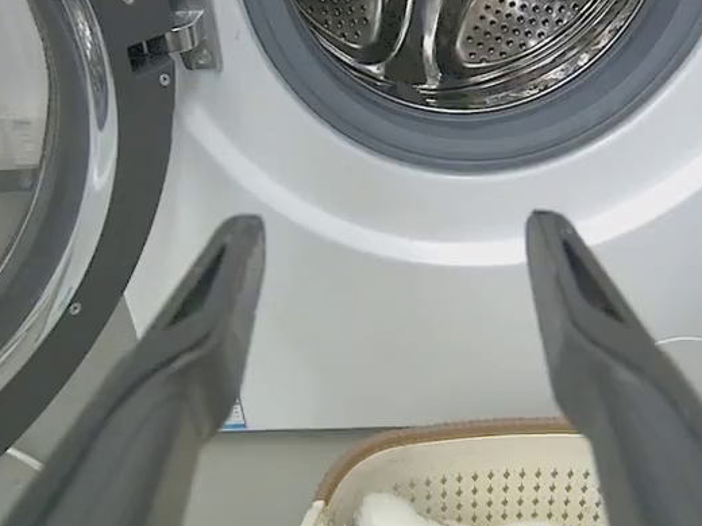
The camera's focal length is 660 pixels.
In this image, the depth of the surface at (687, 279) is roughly 21.1 in.
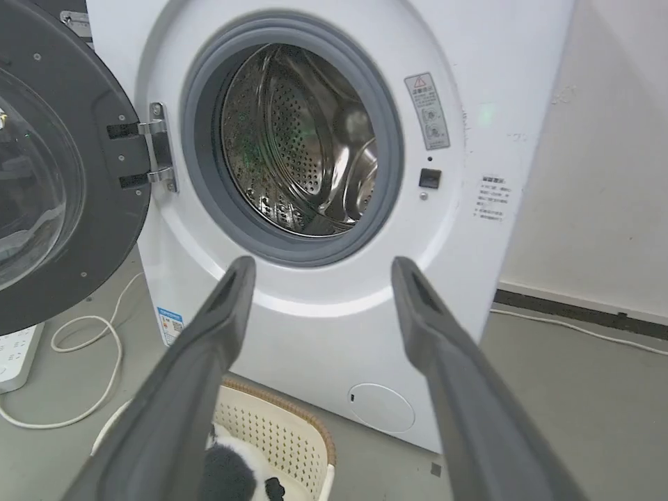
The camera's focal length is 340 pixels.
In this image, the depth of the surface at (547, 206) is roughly 32.8 in.
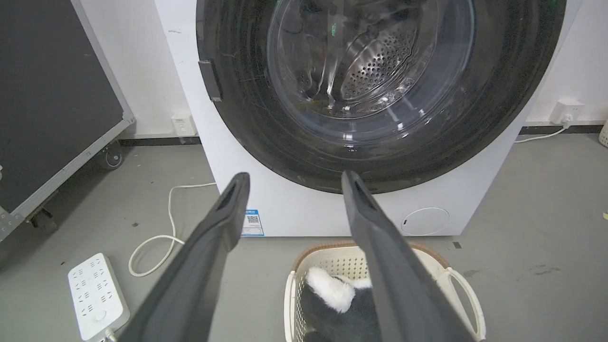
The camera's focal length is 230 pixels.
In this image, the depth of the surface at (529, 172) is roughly 31.8 in.
